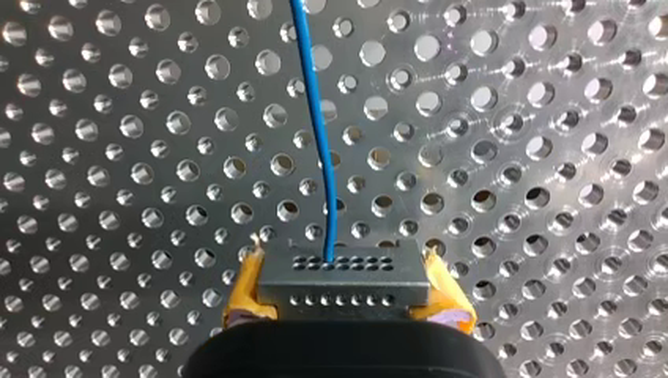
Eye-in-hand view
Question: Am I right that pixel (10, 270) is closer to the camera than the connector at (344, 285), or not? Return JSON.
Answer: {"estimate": false}

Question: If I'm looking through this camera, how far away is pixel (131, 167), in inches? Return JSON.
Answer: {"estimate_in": 7.9}

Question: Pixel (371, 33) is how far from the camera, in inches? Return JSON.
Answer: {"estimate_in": 6.9}

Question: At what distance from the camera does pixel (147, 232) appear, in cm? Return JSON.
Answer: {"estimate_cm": 21.0}

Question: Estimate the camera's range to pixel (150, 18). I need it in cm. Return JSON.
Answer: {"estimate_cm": 18.1}

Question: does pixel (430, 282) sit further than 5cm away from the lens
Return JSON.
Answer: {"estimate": true}

